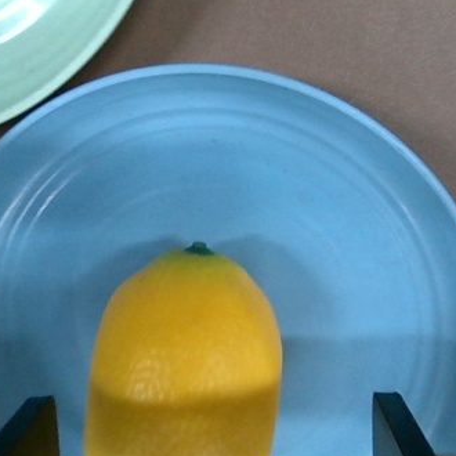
My fingers vs the lemon at (187,380): how far apart, left to right (m)? 0.007 m to the left, approximately.
Is the blue plate at (357,234) left or right of the robot hand? Looks like right.
Camera-to-blue plate at (357,234) range (m)? About 0.180 m.
